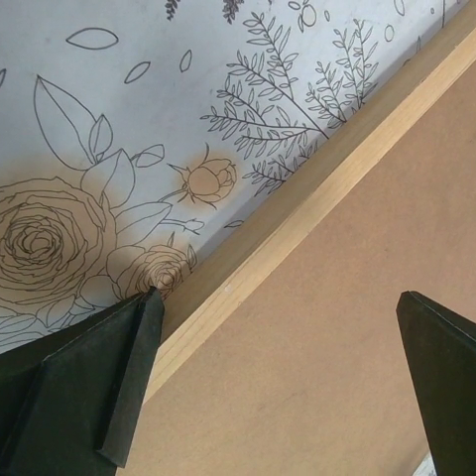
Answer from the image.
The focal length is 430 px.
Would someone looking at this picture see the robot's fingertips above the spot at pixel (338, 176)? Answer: No.
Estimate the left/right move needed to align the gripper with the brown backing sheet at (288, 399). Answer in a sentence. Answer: I'd say 0.5 centimeters to the right.
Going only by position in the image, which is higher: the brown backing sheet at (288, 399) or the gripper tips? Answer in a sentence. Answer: The gripper tips are higher in the image.
